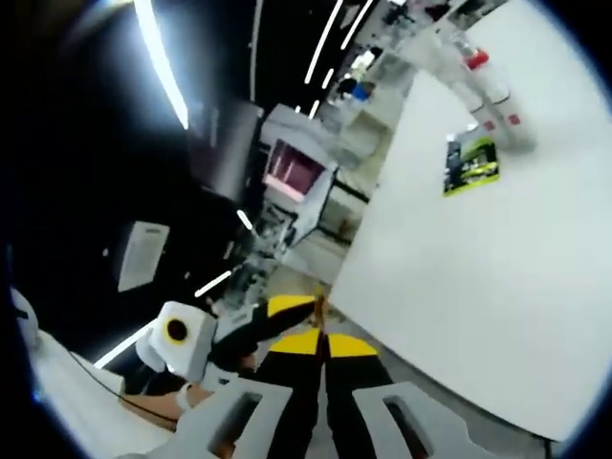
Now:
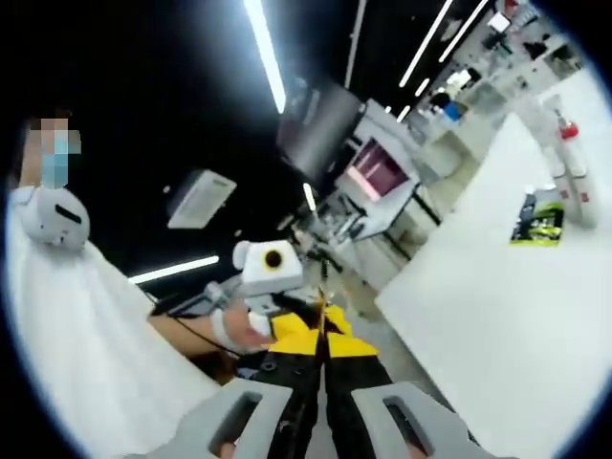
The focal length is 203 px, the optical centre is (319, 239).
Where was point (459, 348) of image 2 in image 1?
[429, 319]
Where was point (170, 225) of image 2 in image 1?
[120, 288]
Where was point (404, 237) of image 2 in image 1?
[343, 227]
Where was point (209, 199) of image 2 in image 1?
[148, 250]
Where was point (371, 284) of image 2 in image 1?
[328, 281]
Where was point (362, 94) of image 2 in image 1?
[269, 102]
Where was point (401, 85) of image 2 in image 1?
[306, 82]
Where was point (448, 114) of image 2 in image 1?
[356, 96]
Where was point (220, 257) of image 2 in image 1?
hidden
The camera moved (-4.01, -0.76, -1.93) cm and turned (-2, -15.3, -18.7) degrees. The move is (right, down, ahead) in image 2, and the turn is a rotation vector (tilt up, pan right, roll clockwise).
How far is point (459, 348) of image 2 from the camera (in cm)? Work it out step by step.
Same point in image 1: (429, 319)
Lens distortion: too large to triangulate
Depth by eye ≈ 20.2 cm
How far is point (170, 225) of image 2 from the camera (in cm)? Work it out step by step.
Same point in image 1: (120, 288)
Lens distortion: too large to triangulate
Depth by eye ≈ 207.7 cm
